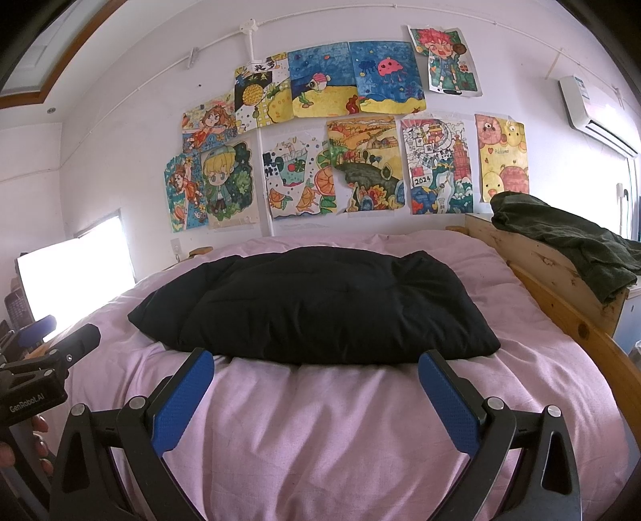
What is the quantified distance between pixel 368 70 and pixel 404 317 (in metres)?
0.915

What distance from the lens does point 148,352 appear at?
26.7 centimetres

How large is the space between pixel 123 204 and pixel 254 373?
1405 millimetres

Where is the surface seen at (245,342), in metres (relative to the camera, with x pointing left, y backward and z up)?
(0.086, -0.275, -0.079)

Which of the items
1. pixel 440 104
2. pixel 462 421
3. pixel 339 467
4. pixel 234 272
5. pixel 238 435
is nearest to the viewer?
pixel 462 421

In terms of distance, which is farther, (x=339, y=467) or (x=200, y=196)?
(x=200, y=196)

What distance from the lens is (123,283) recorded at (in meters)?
1.199

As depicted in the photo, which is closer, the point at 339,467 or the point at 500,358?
the point at 339,467

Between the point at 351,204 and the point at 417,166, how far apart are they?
0.950 feet

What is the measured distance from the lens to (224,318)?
0.936 feet

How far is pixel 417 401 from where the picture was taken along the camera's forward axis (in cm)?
19.5

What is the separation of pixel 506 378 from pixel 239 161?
1026 millimetres

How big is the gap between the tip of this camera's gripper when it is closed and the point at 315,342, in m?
0.130

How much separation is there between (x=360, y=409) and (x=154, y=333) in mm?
307

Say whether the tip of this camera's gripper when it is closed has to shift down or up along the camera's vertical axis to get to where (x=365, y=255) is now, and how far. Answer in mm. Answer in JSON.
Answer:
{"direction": "up", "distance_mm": 73}

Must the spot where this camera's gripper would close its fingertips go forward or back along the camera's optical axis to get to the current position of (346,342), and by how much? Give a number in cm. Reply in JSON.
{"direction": "forward", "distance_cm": 11.7}

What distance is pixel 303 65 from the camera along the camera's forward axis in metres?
0.683

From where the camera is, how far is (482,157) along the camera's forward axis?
0.699m

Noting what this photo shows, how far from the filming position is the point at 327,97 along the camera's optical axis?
722 millimetres

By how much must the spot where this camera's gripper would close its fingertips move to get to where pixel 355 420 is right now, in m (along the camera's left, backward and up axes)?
(-0.032, -0.058, -0.091)

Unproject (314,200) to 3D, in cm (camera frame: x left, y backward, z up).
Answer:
(1.2, -88.1, 28.3)

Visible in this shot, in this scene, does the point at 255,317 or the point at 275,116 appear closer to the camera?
the point at 255,317

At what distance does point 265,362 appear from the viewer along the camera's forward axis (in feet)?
0.902

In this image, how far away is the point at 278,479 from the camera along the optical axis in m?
0.137

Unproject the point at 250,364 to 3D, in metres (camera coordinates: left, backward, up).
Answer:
(0.079, -0.269, -0.105)

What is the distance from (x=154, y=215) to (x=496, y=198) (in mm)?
1470

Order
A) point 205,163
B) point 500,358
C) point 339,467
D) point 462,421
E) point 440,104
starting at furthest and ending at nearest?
point 205,163, point 440,104, point 500,358, point 339,467, point 462,421
